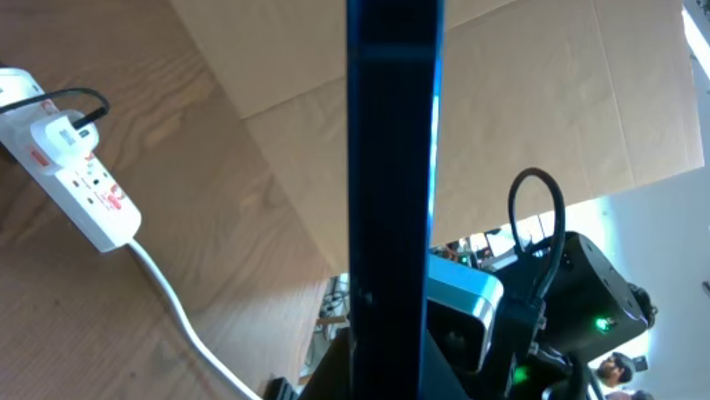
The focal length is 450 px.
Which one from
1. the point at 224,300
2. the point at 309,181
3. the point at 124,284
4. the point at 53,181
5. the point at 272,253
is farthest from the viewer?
the point at 309,181

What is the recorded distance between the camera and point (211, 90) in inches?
32.96

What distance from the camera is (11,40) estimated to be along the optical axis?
503 mm

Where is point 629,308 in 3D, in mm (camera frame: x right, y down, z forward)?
(147, 58, 230)

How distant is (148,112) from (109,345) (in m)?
0.33

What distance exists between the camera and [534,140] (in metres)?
0.79

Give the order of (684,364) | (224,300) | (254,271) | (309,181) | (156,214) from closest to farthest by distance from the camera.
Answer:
(156,214) < (224,300) < (254,271) < (309,181) < (684,364)

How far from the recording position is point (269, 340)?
74.3 centimetres

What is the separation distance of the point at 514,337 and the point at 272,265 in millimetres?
654

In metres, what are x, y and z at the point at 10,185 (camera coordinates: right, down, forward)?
(-0.331, -0.014, 0.451)

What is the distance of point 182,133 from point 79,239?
0.27m

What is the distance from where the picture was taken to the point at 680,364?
394.1 cm

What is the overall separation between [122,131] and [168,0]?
1.082 ft

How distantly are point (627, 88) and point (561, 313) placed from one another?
0.63 m

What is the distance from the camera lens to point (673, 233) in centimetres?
345.0

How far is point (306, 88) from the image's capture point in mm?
850

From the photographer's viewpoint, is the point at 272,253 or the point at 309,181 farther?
the point at 309,181

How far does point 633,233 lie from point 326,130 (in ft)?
11.60

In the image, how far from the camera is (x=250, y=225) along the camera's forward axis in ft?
2.63

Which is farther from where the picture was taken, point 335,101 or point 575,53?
point 335,101

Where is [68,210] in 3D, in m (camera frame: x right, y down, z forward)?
(-0.300, 0.011, 0.489)

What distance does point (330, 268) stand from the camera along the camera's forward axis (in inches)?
40.96

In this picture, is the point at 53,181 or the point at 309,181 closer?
the point at 53,181
